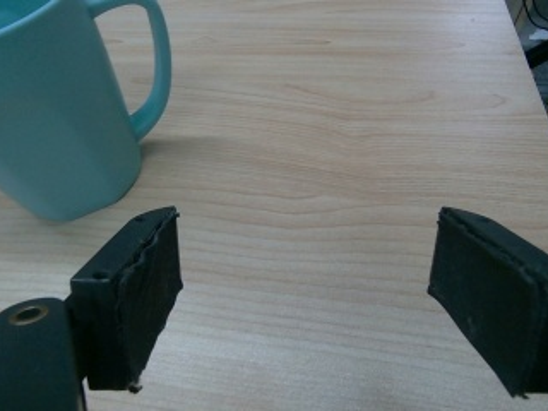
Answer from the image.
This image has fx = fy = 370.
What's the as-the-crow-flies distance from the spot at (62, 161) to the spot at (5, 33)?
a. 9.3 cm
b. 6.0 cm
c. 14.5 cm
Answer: b
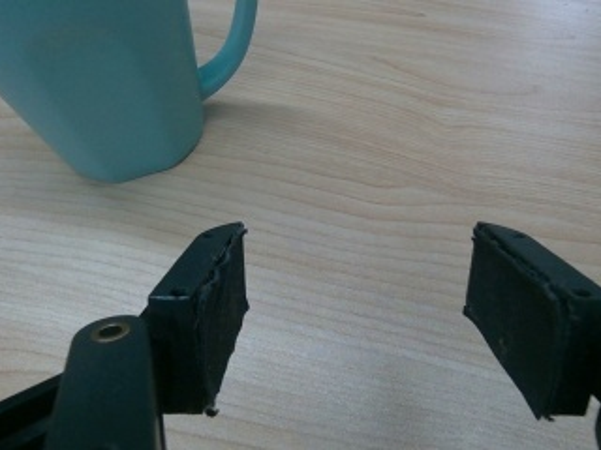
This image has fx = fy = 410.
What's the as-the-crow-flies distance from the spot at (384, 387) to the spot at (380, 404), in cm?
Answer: 0.6 cm
